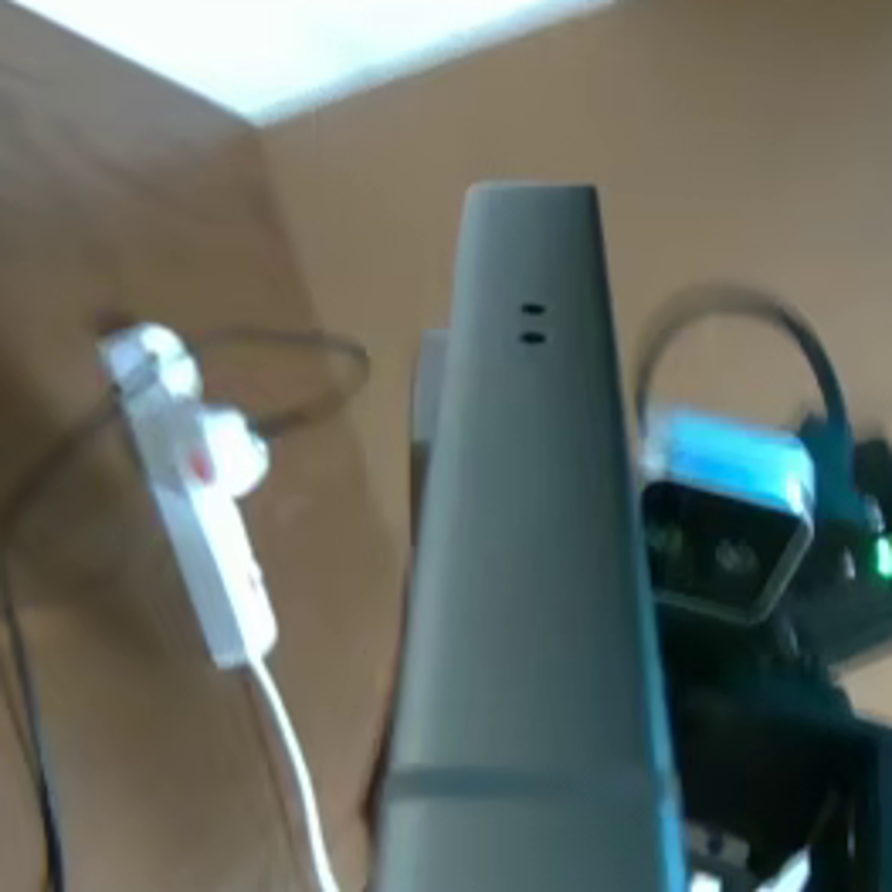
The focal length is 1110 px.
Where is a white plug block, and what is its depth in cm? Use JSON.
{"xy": [201, 452], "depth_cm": 63.2}
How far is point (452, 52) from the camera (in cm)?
100.2
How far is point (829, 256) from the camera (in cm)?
97.9
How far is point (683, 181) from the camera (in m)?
0.986
